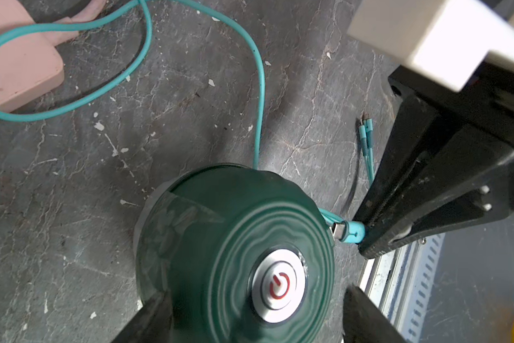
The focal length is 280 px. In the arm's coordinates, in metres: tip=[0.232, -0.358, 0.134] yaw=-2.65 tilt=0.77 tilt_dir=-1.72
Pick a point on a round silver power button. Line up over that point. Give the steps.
Round silver power button: pixel (277, 284)
Going straight down, the gripper lands at: (252, 303)
Offset right in the image ≈ 0.010 m
Offset up in the image ≈ 0.005 m
Image right, in the arm's axes = (cos(yaw), sin(yaw)) = (cos(-2.65), sin(-2.65)) = (-0.882, -0.472)
Image up, in the arm's axes = (-sin(yaw), cos(yaw)) = (0.472, -0.882)
Move = offset right × image right + offset up × image up = 0.010 × (-0.882, -0.472) + 0.005 × (0.472, -0.882) = (-0.006, -0.009) m
New position = tip + move = (0.232, -0.358) + (-0.006, -0.009) = (0.226, -0.367) m
Distance to move = √((-0.006)² + (-0.009)²) = 0.011 m
Lined up before moving (within 0.02 m)? 0.011 < 0.02, so yes
